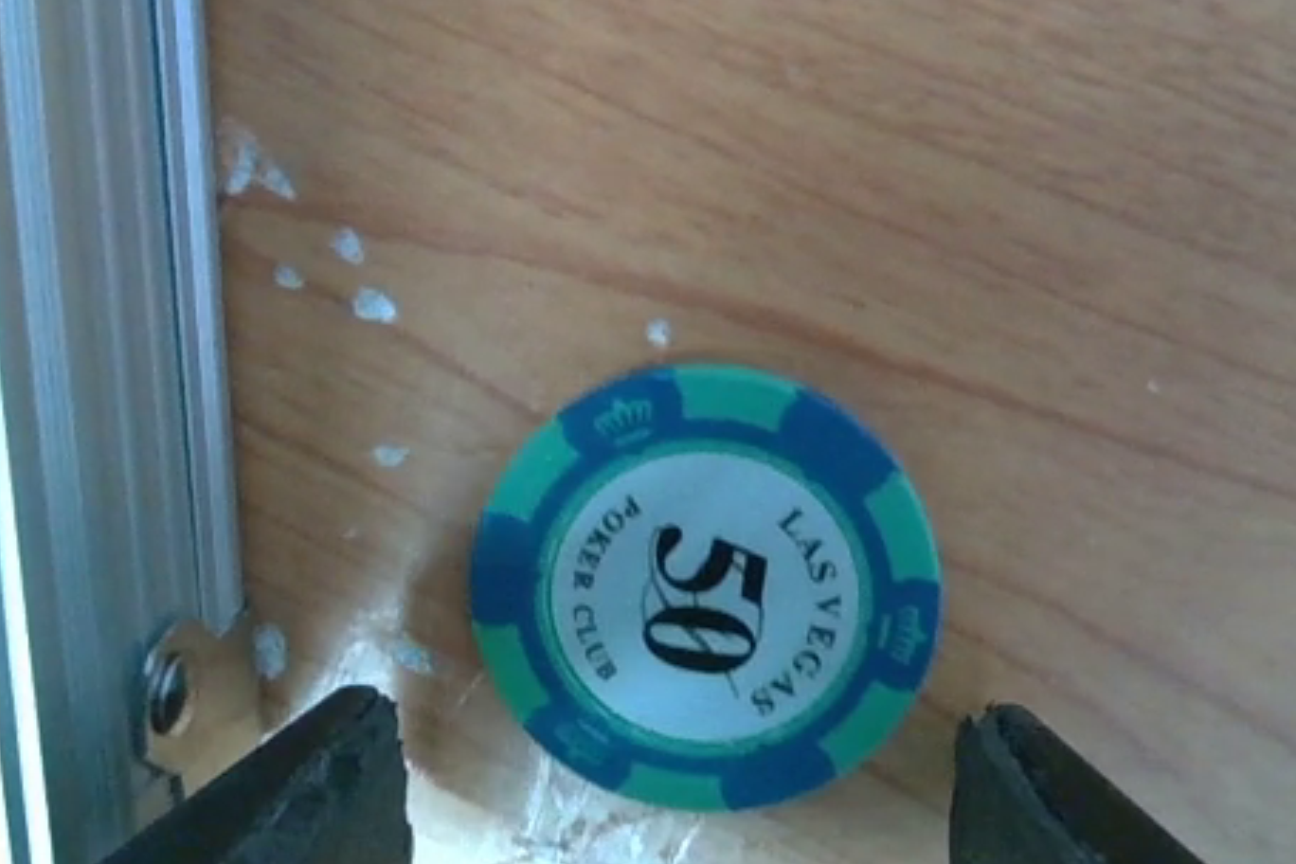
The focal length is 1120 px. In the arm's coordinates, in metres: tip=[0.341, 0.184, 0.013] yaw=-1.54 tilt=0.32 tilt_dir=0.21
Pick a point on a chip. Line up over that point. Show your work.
Chip: at (706, 584)
Where the gripper would land: (693, 735)
Error right in the image ≈ 0.000 m
Error up in the image ≈ 0.014 m
Image right, in the arm's axes = (cos(yaw), sin(yaw)) = (cos(-1.54), sin(-1.54)) = (0.031, -1.000)
Image up, in the arm's axes = (-sin(yaw), cos(yaw)) = (1.000, 0.031)
Move = error right × image right + error up × image up = 0.000 × (0.031, -1.000) + 0.014 × (1.000, 0.031) = (0.014, 0.000) m
New position = tip + move = (0.341, 0.184) + (0.014, 0.000) = (0.355, 0.184) m
Distance to move = √(0.014² + 0.000²) = 0.014 m
Already lined up (within 0.02 m)? 0.014 < 0.02, so yes
